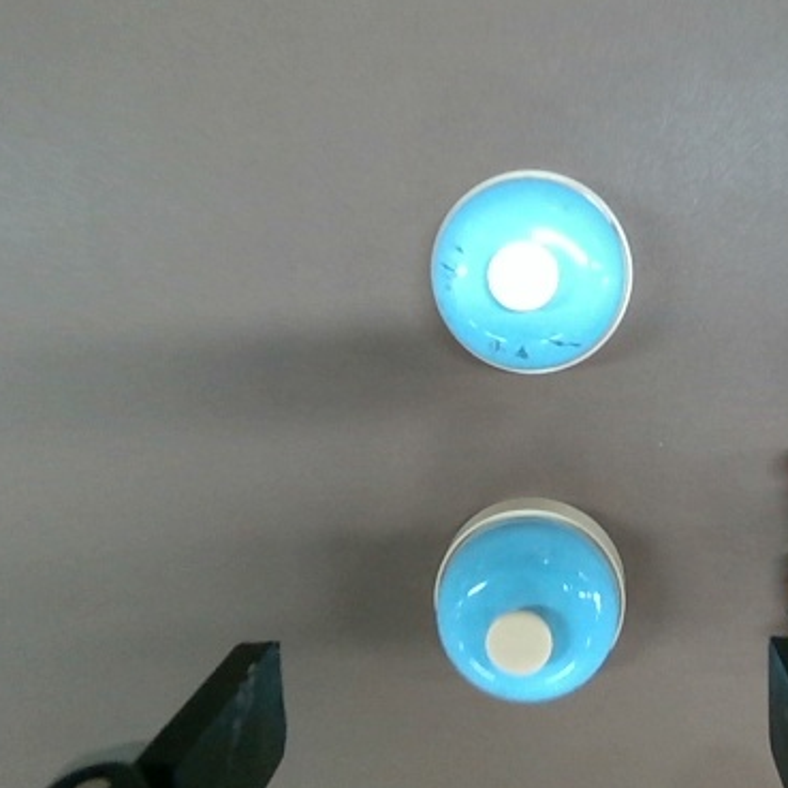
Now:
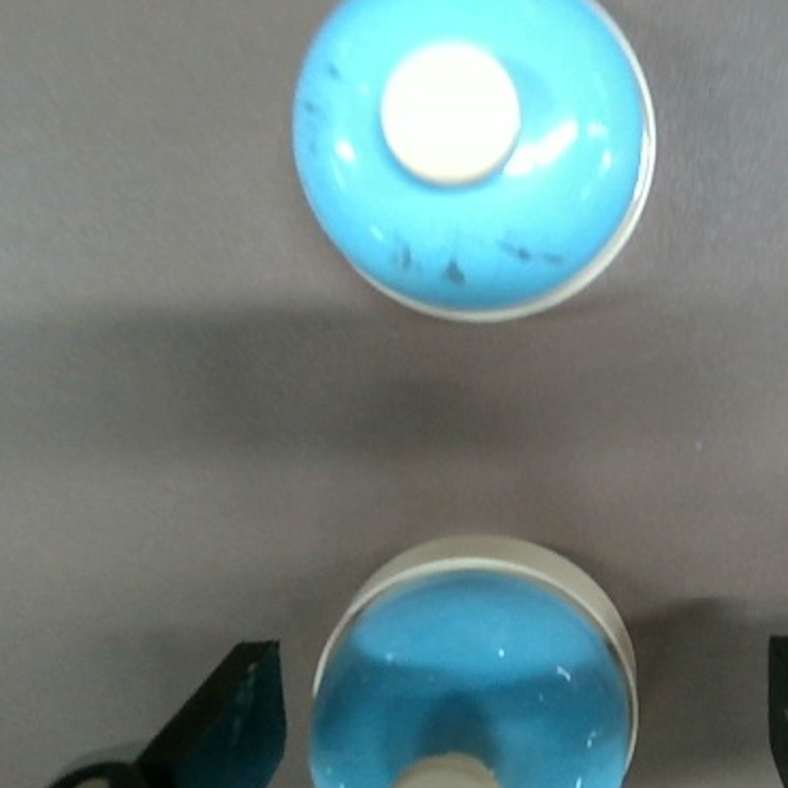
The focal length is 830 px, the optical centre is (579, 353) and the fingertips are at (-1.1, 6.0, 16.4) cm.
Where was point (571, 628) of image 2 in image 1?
[586, 549]
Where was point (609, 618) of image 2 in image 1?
[608, 545]
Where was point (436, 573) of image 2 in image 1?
[510, 517]
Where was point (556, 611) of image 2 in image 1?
[578, 541]
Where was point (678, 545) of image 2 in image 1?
[648, 503]
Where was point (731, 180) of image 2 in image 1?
[677, 289]
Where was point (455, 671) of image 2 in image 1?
[522, 570]
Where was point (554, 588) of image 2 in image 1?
[576, 527]
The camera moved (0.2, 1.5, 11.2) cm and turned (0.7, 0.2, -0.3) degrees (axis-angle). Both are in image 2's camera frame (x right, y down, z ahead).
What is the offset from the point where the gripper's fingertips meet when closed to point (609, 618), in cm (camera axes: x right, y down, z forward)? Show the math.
Same point in image 1: (608, 545)
Lens distortion: small
With the camera's turn undone = (608, 545) rotated by (-0.7, -0.2, 0.3) degrees = (604, 556)
Shift in y = 556 - 618 = -62 px
Pixels from centre = 556 - 353 = 203 px
Depth = (focal length * move down - pixels from centre * move ahead) / shift = (830 * 1.5 - 203 * 11.2) / (-62) = (1245 - 2273.6) / (-62) = -1028.6 / (-62) = 16.6 cm
Right of the camera = (x - centre x) * depth / focal length = (609 - 579) * 16.6 / 830 = 0.6 cm
Down from the camera = (y - centre y) * depth / focal length = (618 - 353) * 16.6 / 830 = 5.3 cm
Offset = (right, down, depth) - fingertips = (0.6, 5.3, 16.6) - (-1.1, 6.0, 16.4) = (1.7, -0.7, 0.2) cm
Between the fingers? yes
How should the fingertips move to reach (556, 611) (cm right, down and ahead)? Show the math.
Same point in image 1: (578, 541)
Lens distortion: too large to triangulate
Depth by eye: about 14.5 cm
Right of the camera = (x - centre x) * depth / focal length = (556 - 579) * 14.5 / 830 = -0.4 cm
Down from the camera = (y - centre y) * depth / focal length = (611 - 353) * 14.5 / 830 = 4.5 cm
Offset = (right, down, depth) - fingertips = (-0.4, 4.5, 14.5) - (-1.1, 6.0, 16.4) = (0.7, -1.5, -1.9) cm
Between the fingers? maybe
